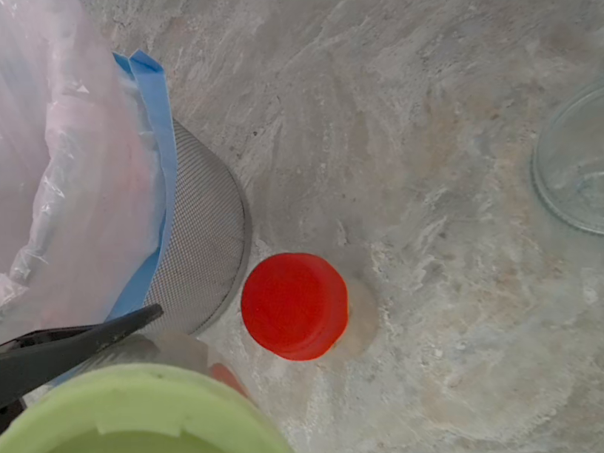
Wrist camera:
1. Depth estimate for the surface at (519, 122), please. (Unit: millimeters)
461
2. The surface at (163, 117) and the surface at (488, 59): how much farther off is the second one, in millimeters?
126
3. What's the additional depth of the surface at (293, 272) compared with the surface at (101, 285), in millimeters?
61
4. From this vantage point, how far off is the surface at (524, 326), in millimeters?
425
5. For this image, determine the depth of the surface at (400, 277). (Unit: millimeters)
461
6. The surface at (163, 117) is how far from the surface at (488, 59), in millimeters?
277
7. what's the real distance the surface at (524, 326) to the surface at (400, 277)
(Unit: millimeters)
92
8. How far is the surface at (519, 122) to the surface at (101, 285), in millimeters?
346
